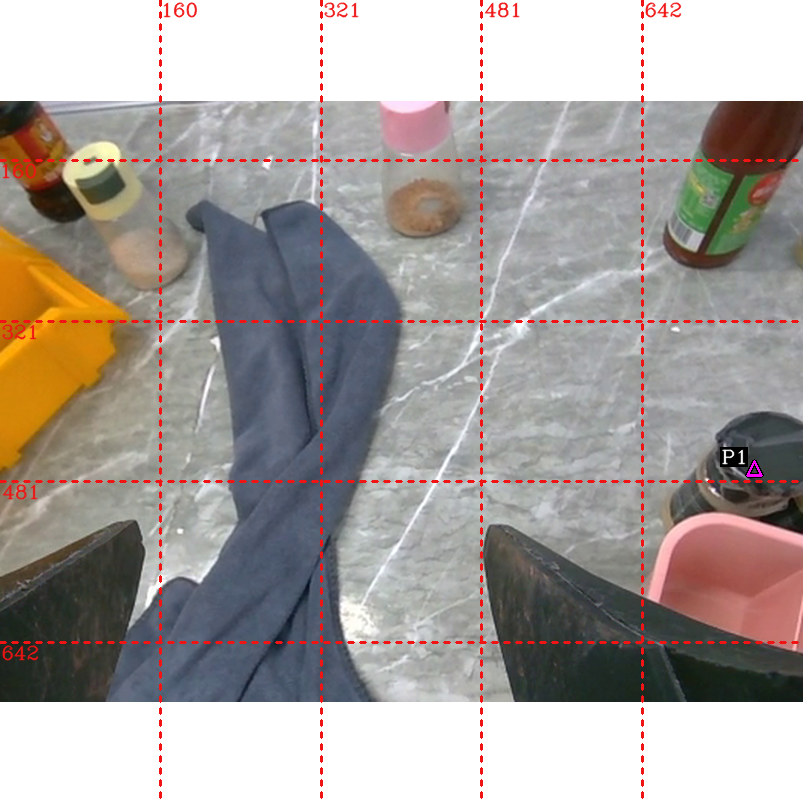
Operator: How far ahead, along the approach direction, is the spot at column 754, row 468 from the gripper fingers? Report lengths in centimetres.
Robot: 8.5 cm.
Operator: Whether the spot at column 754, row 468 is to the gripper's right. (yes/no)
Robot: Yes.
